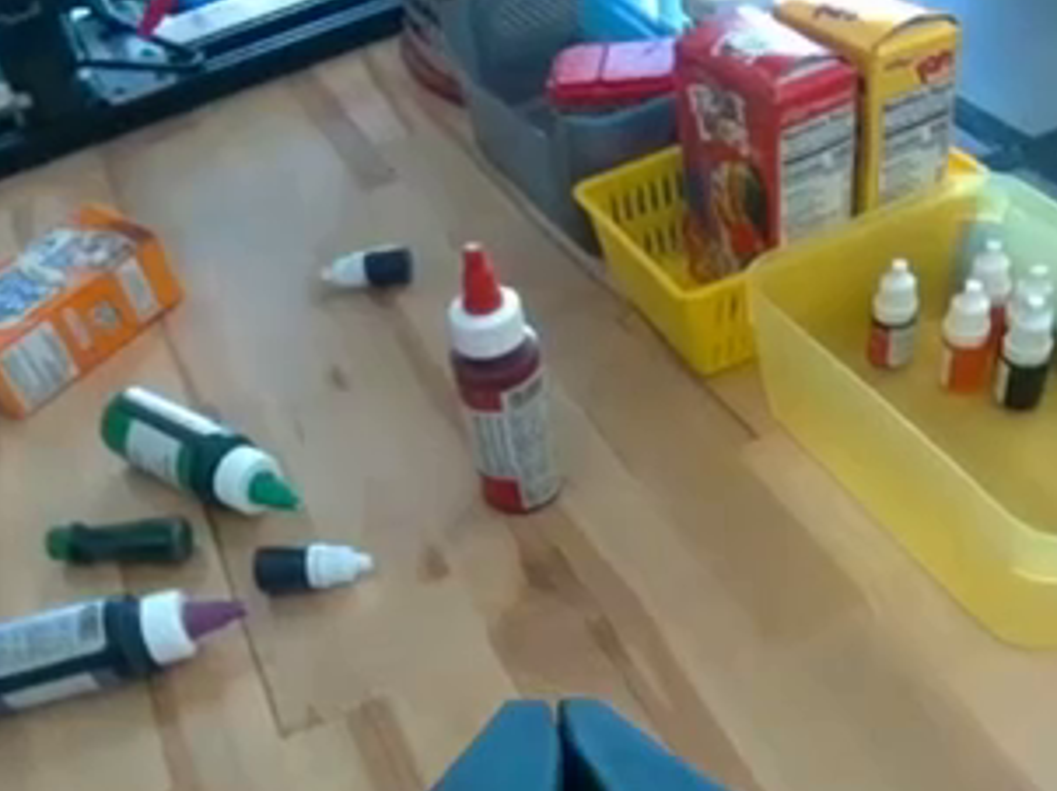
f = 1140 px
To push the green bottle at pixel (197, 453) toward the small red-capped bottle at pixel (491, 341), should I put my hand on the left or right side of the green bottle at pixel (197, 453), as seen from the camera?
Answer: left
After mirroring the image horizontally, which of the two has the larger x coordinate, the small red-capped bottle at pixel (491, 341) or the green bottle at pixel (197, 453)?
Answer: the green bottle
Suppose the yellow tray at pixel (974, 505) moved straight down the image without any sideways drift. Would it end up in the right half of the frame?
Answer: yes
